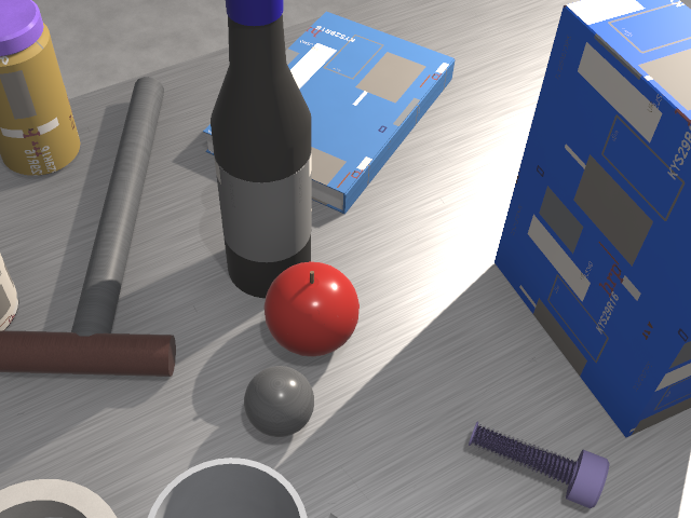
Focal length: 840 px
Checking the book at pixel (x=358, y=100) against the jar at pixel (x=18, y=84), the one with less depth is the jar.
Checking the bolt at pixel (x=574, y=475) against the hammer at pixel (x=104, y=276), the one with less depth is the bolt.
Checking the point at (x=235, y=43) against the point at (x=520, y=371), the one with less depth is the point at (x=235, y=43).
Measured from the camera, the point at (x=298, y=296) is 521mm away.
Between the jar at pixel (x=18, y=84) and the hammer at pixel (x=104, y=276), the distance is 149mm.
In camera coordinates, the point at (x=546, y=145) has a depth of 504mm.
The image puts the point at (x=269, y=253) at a depth of 550mm.
Along the camera's viewing axis, the point at (x=221, y=100) is 478mm out.
